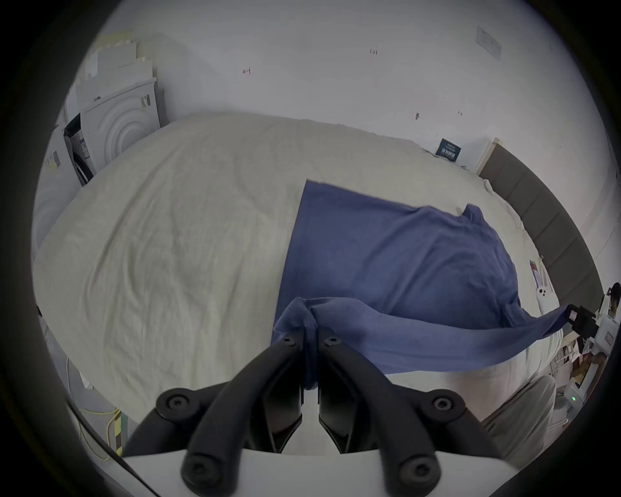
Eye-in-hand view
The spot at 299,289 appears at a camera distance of 9.3 in.
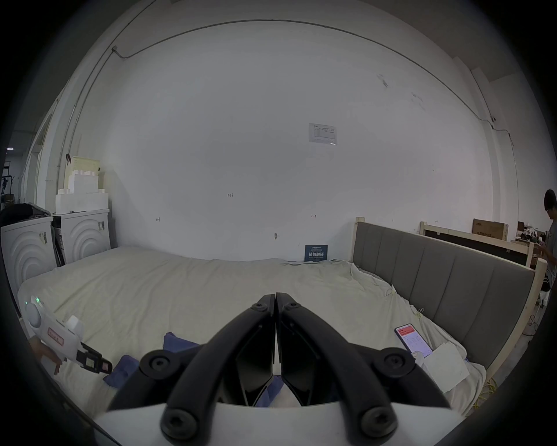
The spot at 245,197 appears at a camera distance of 45.0 in.
